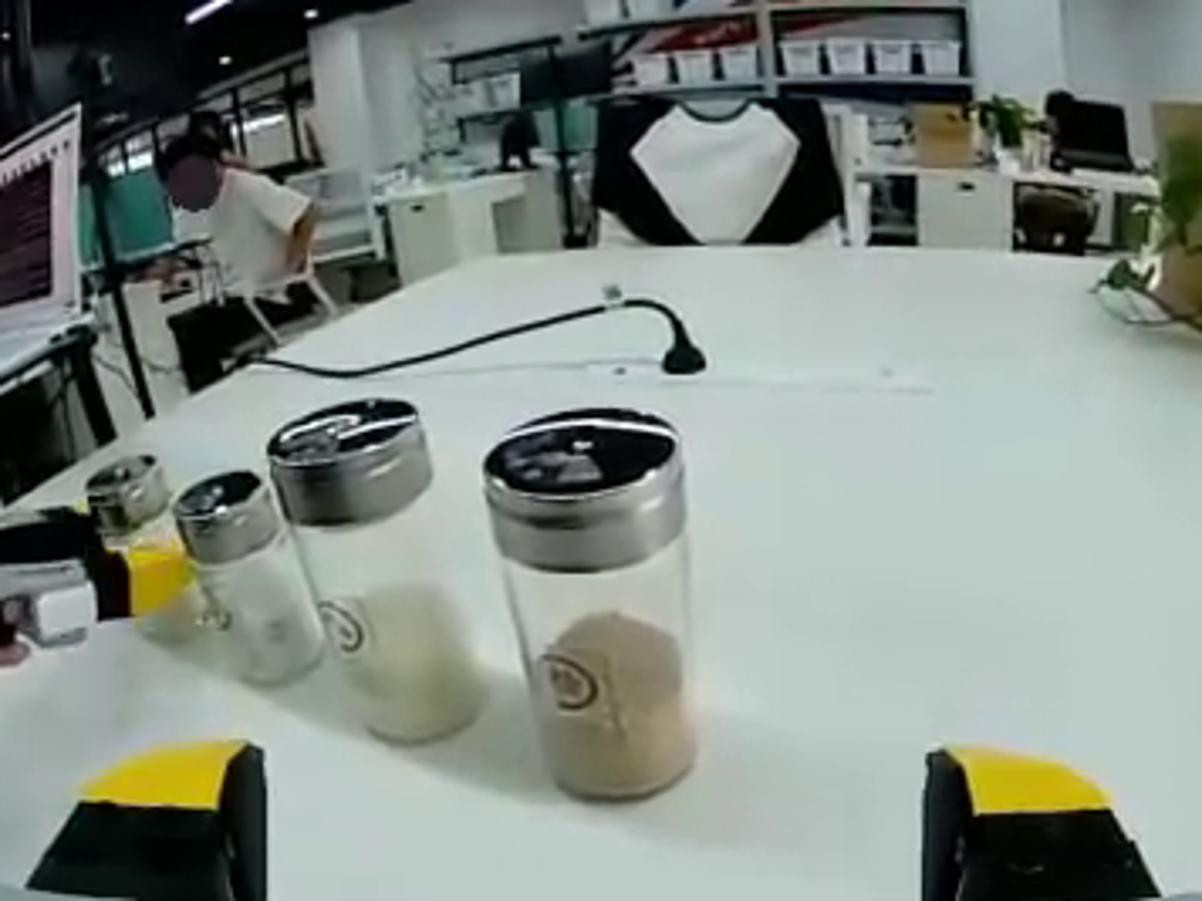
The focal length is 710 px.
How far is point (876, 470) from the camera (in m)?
0.395
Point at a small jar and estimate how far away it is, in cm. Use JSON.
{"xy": [589, 480], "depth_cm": 17.2}
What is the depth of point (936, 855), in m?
0.086
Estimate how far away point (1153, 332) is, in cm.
56.4
